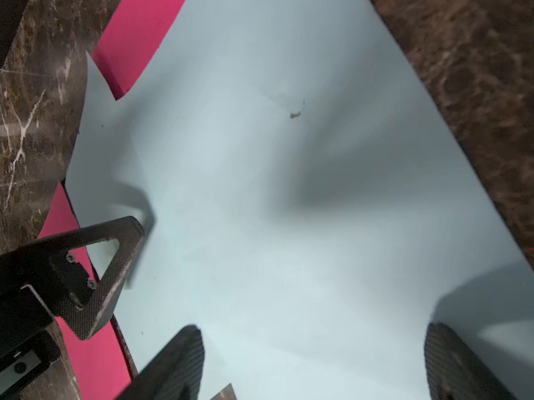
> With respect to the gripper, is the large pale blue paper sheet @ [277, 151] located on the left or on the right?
Left, no doubt.
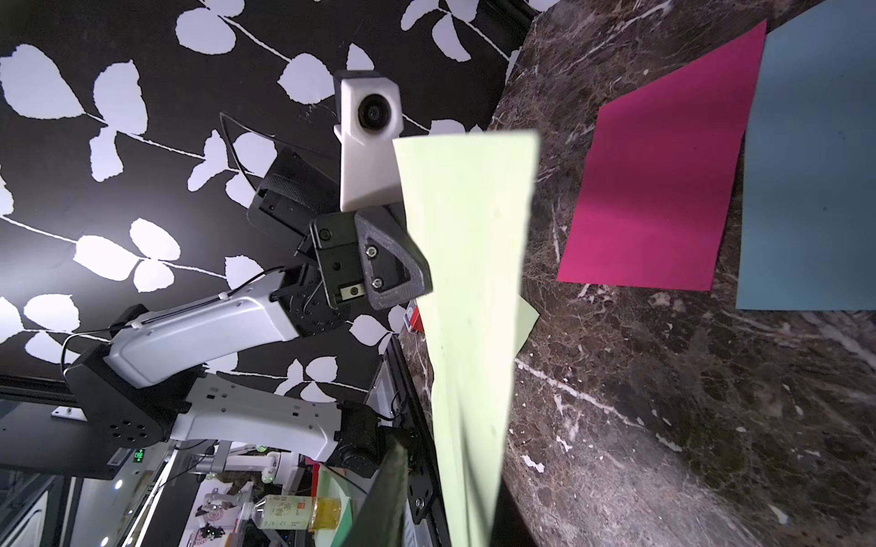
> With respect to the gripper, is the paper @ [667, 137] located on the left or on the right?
Right, no doubt.
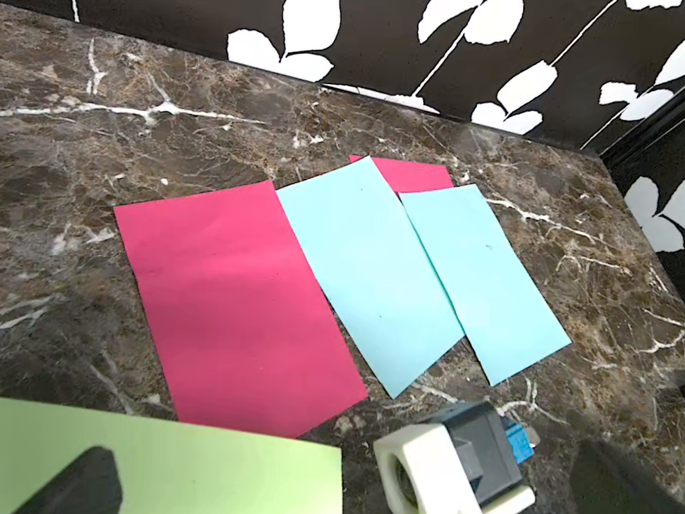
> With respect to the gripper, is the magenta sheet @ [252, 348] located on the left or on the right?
Left, no doubt.
